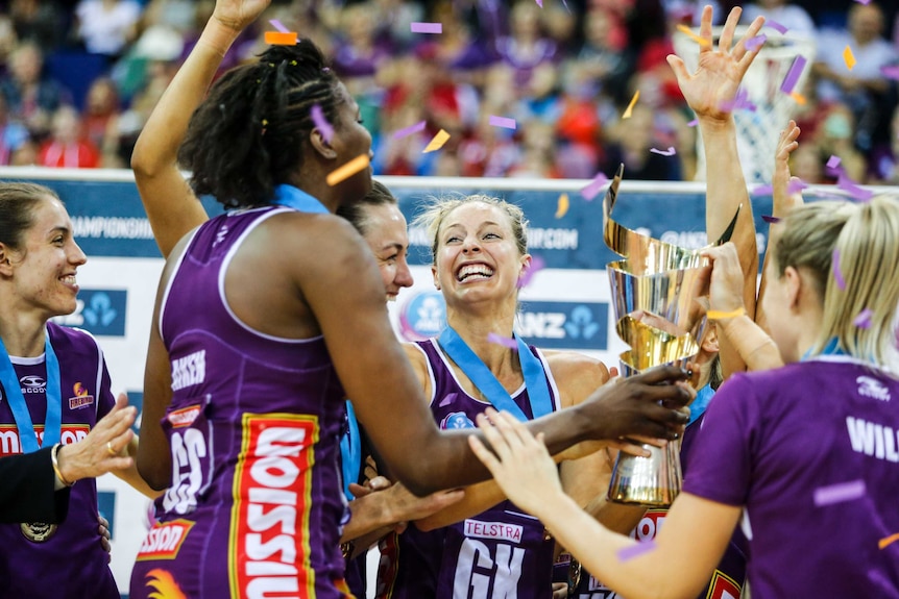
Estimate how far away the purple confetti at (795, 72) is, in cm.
585.2
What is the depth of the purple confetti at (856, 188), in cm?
311.3
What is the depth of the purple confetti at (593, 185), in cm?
357.2
